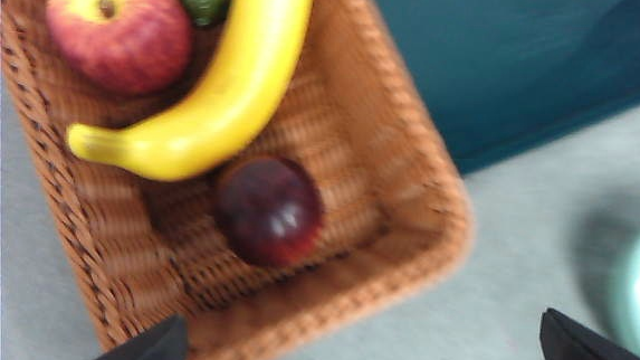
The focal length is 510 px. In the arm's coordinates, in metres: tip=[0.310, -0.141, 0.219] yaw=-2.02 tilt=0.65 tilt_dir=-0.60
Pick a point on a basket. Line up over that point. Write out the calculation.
Basket: pixel (150, 256)
Going straight down, the gripper lands at: (333, 342)
Error right in the picture ≈ -0.104 m
Error up in the picture ≈ 0.047 m
Picture right, in the arm's axes = (cos(yaw), sin(yaw)) = (cos(-2.02), sin(-2.02)) = (-0.434, -0.901)
Picture up, in the arm's axes = (-sin(yaw), cos(yaw)) = (0.901, -0.434)
Move = error right × picture right + error up × picture up = -0.104 × (-0.434, -0.901) + 0.047 × (0.901, -0.434) = (0.087, 0.073) m
Goal = tip + move = (0.310, -0.141) + (0.087, 0.073) = (0.397, -0.068) m
Distance to move = √(0.087² + 0.073²) = 0.114 m
Lined up already (within 0.02 m)? 0.114 ≥ 0.02, so no
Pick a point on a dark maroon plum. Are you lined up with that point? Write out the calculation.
Dark maroon plum: pixel (269, 206)
Going straight down, the gripper lands at: (333, 342)
Error right in the picture ≈ -0.036 m
Error up in the picture ≈ 0.064 m
Picture right, in the arm's axes = (cos(yaw), sin(yaw)) = (cos(-2.02), sin(-2.02)) = (-0.434, -0.901)
Picture up, in the arm's axes = (-sin(yaw), cos(yaw)) = (0.901, -0.434)
Move = error right × picture right + error up × picture up = -0.036 × (-0.434, -0.901) + 0.064 × (0.901, -0.434) = (0.073, 0.005) m
Goal = tip + move = (0.310, -0.141) + (0.073, 0.005) = (0.383, -0.136) m
Distance to move = √(0.073² + 0.005²) = 0.073 m
Lined up (within 0.02 m)? 0.073 ≥ 0.02, so no
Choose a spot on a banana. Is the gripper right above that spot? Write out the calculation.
Banana: pixel (187, 139)
Going straight down, the gripper lands at: (333, 342)
Error right in the picture ≈ -0.081 m
Error up in the picture ≈ 0.101 m
Picture right, in the arm's axes = (cos(yaw), sin(yaw)) = (cos(-2.02), sin(-2.02)) = (-0.434, -0.901)
Picture up, in the arm's axes = (-sin(yaw), cos(yaw)) = (0.901, -0.434)
Move = error right × picture right + error up × picture up = -0.081 × (-0.434, -0.901) + 0.101 × (0.901, -0.434) = (0.126, 0.029) m
Goal = tip + move = (0.310, -0.141) + (0.126, 0.029) = (0.436, -0.112) m
Distance to move = √(0.126² + 0.029²) = 0.129 m
Lined up (within 0.02 m)? 0.129 ≥ 0.02, so no
